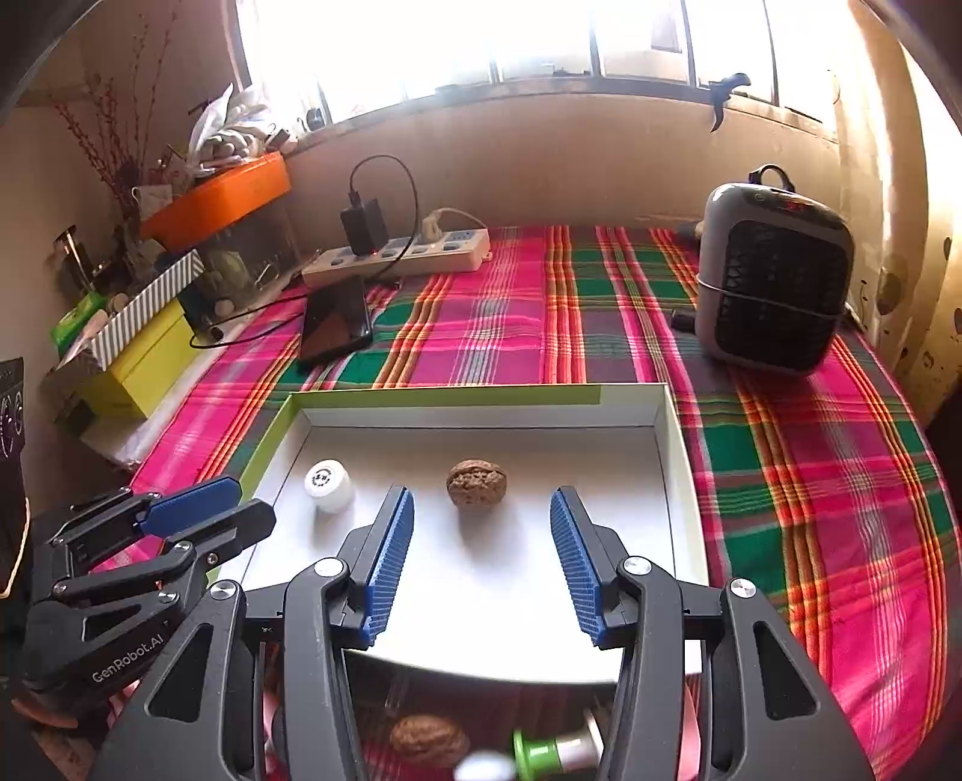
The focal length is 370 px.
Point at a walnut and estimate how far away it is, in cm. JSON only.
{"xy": [475, 483], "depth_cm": 17.6}
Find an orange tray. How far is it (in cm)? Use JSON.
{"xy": [205, 209], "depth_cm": 35.4}
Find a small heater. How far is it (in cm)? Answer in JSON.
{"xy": [776, 253], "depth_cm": 15.8}
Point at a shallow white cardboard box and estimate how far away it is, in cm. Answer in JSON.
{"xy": [482, 603], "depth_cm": 15.4}
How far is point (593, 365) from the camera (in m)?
0.255
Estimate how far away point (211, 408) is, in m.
0.307
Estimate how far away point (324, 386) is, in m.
0.288
